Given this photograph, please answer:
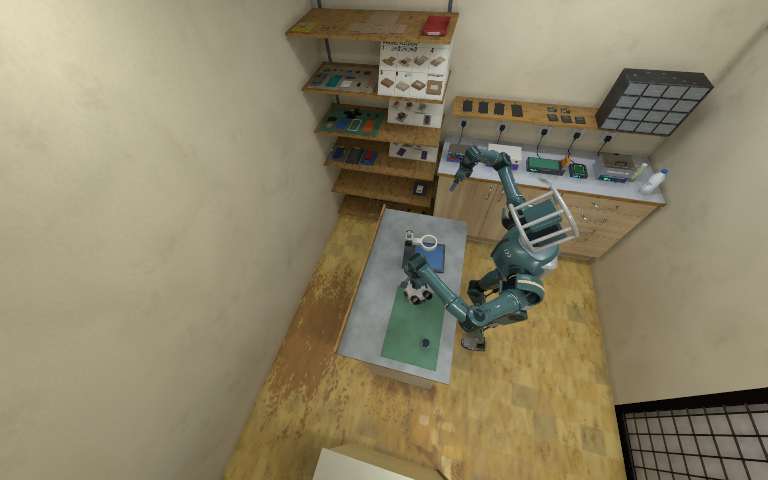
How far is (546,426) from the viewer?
6.337 feet

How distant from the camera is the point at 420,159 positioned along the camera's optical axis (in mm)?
2420

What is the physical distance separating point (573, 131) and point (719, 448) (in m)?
1.971

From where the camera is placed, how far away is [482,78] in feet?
6.438

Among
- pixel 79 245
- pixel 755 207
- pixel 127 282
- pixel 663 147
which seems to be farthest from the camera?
pixel 663 147

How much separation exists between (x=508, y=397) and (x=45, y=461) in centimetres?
236.2

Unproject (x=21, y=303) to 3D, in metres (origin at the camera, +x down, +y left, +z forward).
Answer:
(0.181, 1.031, 0.789)

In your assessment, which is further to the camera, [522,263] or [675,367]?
[675,367]

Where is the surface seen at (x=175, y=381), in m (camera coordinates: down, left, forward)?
(0.692, 1.020, 1.355)

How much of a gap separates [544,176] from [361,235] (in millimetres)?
1733

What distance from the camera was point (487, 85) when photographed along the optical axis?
199.1 centimetres

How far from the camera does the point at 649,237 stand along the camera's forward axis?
76.66 inches

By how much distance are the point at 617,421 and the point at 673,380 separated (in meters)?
0.582

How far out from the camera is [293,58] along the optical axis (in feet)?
5.885

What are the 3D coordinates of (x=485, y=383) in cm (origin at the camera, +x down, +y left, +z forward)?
(108.7, -76.9, 210.0)

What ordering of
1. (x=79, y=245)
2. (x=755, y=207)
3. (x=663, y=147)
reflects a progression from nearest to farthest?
(x=79, y=245) < (x=755, y=207) < (x=663, y=147)

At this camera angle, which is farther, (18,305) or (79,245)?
(79,245)

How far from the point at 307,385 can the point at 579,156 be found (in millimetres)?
2762

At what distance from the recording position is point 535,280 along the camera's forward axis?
114.8 cm

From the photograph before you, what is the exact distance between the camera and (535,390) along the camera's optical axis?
2.057 m

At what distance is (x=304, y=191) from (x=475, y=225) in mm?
1539

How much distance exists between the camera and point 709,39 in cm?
151.8

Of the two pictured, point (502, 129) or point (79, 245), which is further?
point (502, 129)
